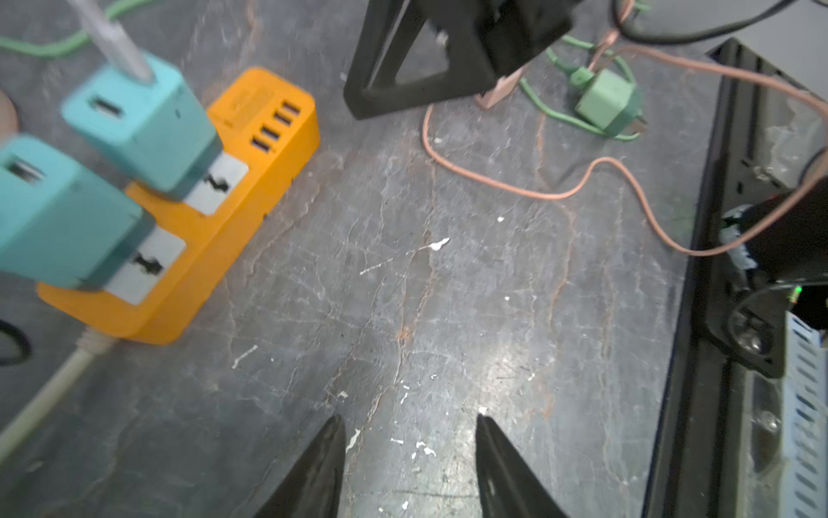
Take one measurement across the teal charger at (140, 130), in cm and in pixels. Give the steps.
Actual span ≈ 4.3 cm
Edges: (113, 161), (185, 81)
Apparent span = sqrt((185 - 113)^2 + (161 - 81)^2) = 108 px
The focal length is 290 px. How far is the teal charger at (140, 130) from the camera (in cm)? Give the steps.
Depth = focal length * actual span / apparent span = 290 * 4.3 / 108 = 11.5 cm
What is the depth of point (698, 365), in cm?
21.4
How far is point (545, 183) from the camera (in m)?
0.24
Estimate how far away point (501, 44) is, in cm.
12.1
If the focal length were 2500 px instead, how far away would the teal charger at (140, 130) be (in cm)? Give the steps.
Depth = focal length * actual span / apparent span = 2500 * 4.3 / 108 = 99.5 cm
